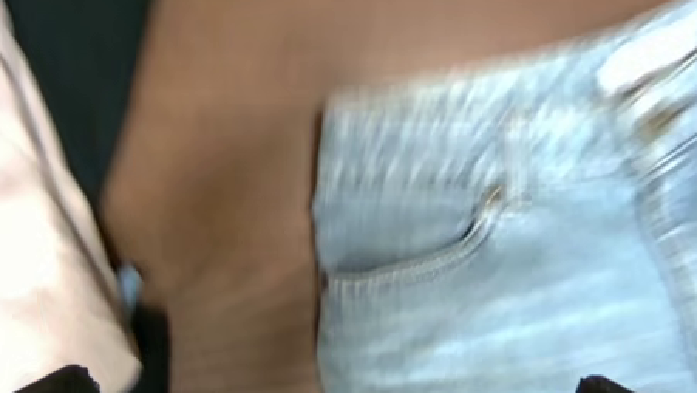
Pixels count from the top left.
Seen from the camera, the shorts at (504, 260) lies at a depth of 29 centimeters.
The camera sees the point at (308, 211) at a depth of 29 centimeters.
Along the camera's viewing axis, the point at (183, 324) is 29 centimeters out.
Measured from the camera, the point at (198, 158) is 29 centimeters away.
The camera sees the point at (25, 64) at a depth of 27 centimeters.
